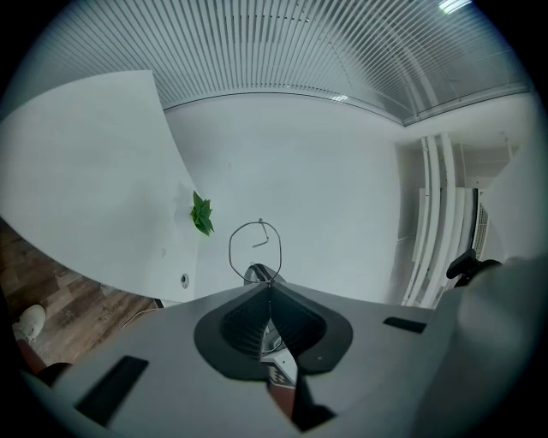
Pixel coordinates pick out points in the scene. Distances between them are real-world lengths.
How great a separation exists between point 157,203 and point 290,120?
0.658m

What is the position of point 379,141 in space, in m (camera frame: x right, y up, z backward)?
(0.631, 0.460, -0.585)

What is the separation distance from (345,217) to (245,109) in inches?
28.57

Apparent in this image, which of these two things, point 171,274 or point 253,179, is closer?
point 171,274

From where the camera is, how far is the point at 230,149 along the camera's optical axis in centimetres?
55.0

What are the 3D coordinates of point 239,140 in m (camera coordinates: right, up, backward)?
(-0.168, 0.364, -0.547)

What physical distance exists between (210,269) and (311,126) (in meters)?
0.841

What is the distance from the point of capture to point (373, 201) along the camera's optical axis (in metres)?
0.605

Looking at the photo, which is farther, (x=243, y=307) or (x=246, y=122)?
(x=246, y=122)

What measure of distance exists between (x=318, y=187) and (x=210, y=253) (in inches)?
23.00

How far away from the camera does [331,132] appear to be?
0.567 meters

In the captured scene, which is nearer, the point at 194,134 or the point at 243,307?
the point at 243,307

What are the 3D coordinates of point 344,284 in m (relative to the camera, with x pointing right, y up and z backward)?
(0.360, -0.347, -0.578)

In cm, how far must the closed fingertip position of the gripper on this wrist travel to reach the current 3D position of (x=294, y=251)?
47.4

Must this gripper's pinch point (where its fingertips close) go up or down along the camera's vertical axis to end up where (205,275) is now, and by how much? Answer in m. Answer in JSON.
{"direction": "down", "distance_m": 0.207}

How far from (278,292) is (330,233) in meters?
0.559

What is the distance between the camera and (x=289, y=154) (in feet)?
1.872

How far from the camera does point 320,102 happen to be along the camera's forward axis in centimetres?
52.2

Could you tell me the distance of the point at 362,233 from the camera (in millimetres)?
597

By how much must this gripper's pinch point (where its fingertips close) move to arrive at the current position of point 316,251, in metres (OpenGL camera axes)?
(0.184, -0.103, -0.464)

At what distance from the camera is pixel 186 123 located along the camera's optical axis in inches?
19.43

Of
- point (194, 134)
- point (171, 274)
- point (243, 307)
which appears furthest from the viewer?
point (194, 134)

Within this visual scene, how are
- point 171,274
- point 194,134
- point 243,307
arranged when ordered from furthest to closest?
point 194,134, point 171,274, point 243,307

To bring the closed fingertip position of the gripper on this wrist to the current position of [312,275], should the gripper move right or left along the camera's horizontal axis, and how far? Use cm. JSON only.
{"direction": "right", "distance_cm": 16.6}

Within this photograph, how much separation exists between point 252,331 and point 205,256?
0.552 metres

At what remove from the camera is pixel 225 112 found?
1.658ft

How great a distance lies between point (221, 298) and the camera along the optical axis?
7.2cm
